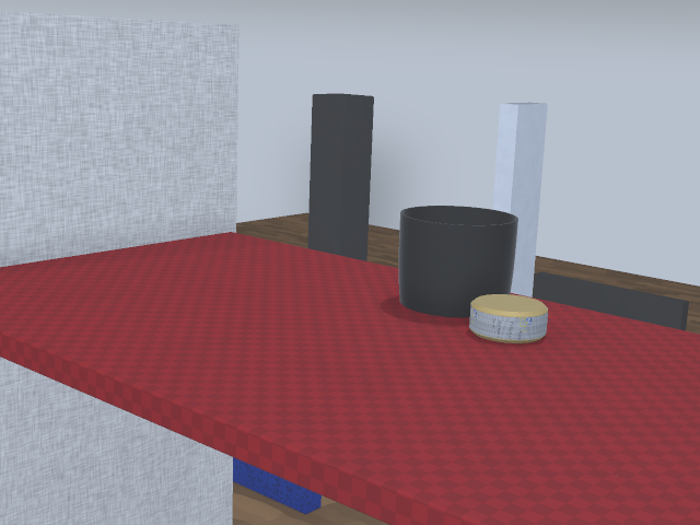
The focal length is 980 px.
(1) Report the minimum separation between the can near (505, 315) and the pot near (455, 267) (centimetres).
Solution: about 2.0 centimeters
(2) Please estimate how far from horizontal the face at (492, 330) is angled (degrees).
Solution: about 90°
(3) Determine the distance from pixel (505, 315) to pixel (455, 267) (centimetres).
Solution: about 10.9 centimeters
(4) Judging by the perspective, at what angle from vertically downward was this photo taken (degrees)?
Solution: about 78°
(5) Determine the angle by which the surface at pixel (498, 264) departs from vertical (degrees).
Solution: about 2°
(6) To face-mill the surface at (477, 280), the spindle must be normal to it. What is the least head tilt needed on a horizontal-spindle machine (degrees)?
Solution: about 3°
